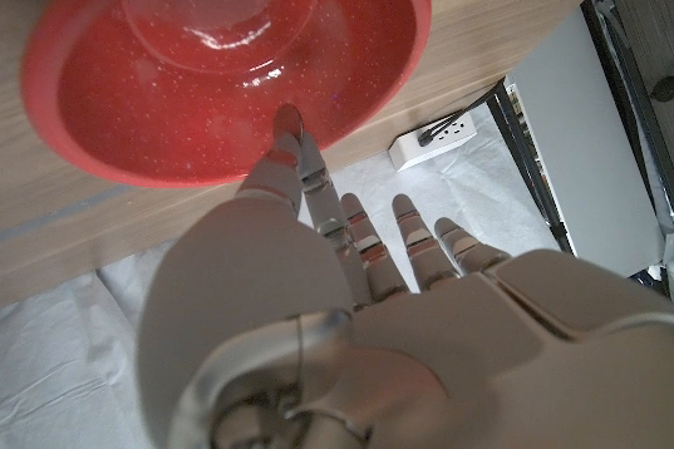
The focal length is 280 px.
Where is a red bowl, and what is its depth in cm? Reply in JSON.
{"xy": [158, 123], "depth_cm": 15.7}
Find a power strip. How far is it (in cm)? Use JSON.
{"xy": [409, 153], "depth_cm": 50.1}
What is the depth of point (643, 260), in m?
1.560
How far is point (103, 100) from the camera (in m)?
0.125
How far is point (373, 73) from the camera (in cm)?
17.0
